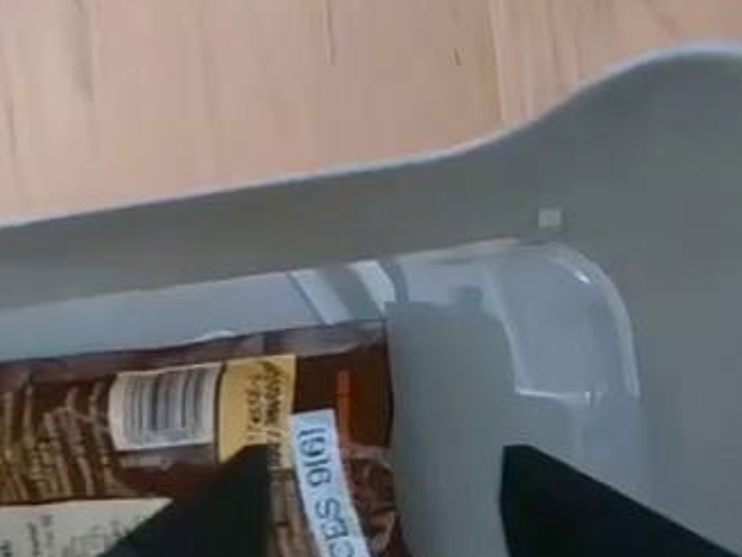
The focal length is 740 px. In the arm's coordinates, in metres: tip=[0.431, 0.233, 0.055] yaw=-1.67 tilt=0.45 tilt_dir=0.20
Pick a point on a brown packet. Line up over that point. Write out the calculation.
Brown packet: pixel (32, 451)
Going straight down, the gripper lands at: (408, 461)
Error right in the picture ≈ -0.080 m
Error up in the picture ≈ 0.003 m
Picture right, in the arm's axes = (cos(yaw), sin(yaw)) = (cos(-1.67), sin(-1.67)) = (-0.099, -0.995)
Picture up, in the arm's axes = (-sin(yaw), cos(yaw)) = (0.995, -0.099)
Move = error right * picture right + error up * picture up = -0.080 * (-0.099, -0.995) + 0.003 * (0.995, -0.099) = (0.011, 0.079) m
Goal = tip + move = (0.431, 0.233) + (0.011, 0.079) = (0.442, 0.312) m
Distance to move = sqrt(0.011^2 + 0.079^2) = 0.080 m
Lined up before the move (within 0.02 m)? 0.080 >= 0.02, so no
